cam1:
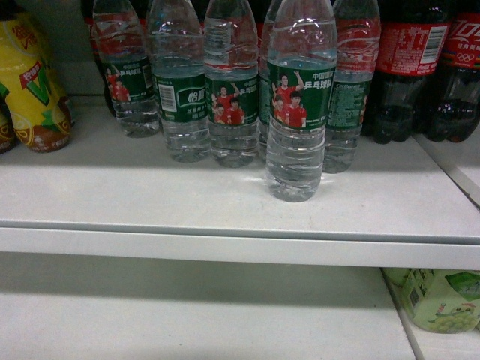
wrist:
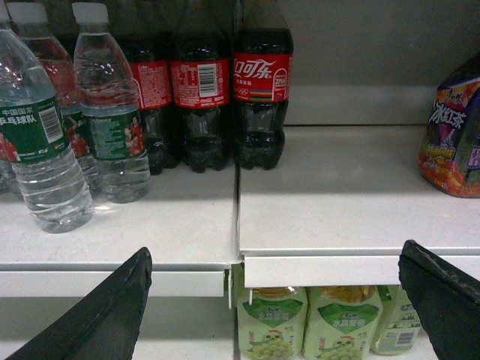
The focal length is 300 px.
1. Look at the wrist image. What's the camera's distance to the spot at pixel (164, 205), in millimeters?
384 millimetres
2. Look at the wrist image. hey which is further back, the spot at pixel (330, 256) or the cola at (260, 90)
The cola at (260, 90)
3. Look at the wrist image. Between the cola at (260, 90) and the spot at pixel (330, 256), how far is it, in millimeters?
220 millimetres
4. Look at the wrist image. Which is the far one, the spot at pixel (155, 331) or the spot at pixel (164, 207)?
The spot at pixel (155, 331)
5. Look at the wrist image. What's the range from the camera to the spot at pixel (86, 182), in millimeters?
350 millimetres
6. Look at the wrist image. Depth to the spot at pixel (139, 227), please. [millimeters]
347 millimetres
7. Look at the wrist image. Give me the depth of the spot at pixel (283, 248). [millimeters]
303 millimetres
